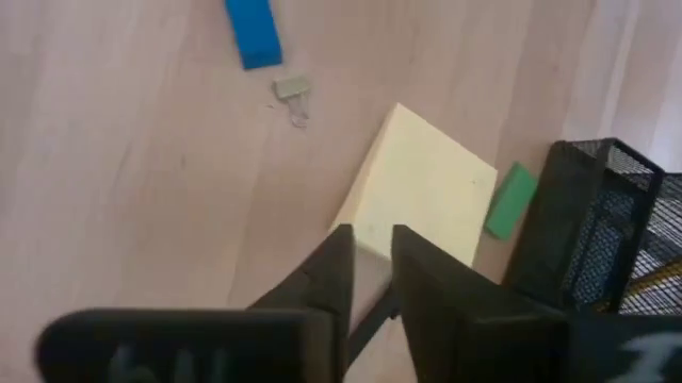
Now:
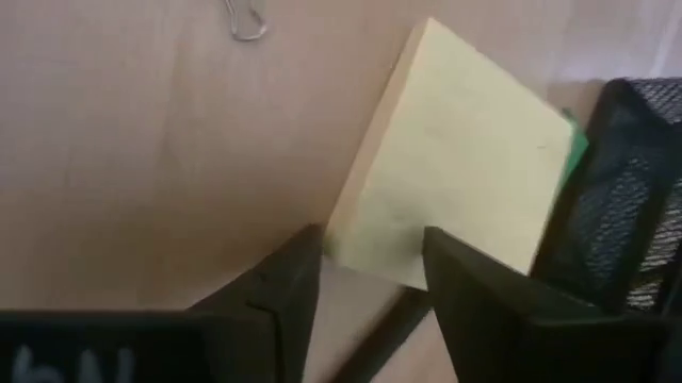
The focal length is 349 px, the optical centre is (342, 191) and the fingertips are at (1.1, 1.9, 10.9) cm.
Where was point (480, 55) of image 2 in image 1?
[428, 125]
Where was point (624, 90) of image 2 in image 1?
[565, 148]
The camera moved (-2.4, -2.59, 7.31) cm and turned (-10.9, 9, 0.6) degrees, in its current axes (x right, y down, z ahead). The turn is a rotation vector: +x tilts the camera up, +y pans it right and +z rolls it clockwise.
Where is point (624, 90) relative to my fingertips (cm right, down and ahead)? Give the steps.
Same point in image 1: (565, 148)
Lens distortion: small
Without the rotation = (565, 148) rotated by (10.9, -9, -0.6) degrees = (501, 83)
Disparity in x = 501 − 624 = -123 px
Pixels from centre = 501 − 342 = 159 px
Depth = (focal length × move right − pixels from centre × move ahead) ÷ disparity = (349 × (-2.4) − 159 × 7.31) ÷ (-123) = (-837.6 − 1162.29) ÷ (-123) = -1999.89 ÷ (-123) = 16.3 cm
Right of the camera ≈ 13.4 cm
Down from the camera ≈ -4.8 cm
Offset = (right, down, depth) − fingertips = (13.4, -4.8, 16.3) − (1.1, 1.9, 10.9) = (12.3, -6.7, 5.4) cm
Between the fingers? no
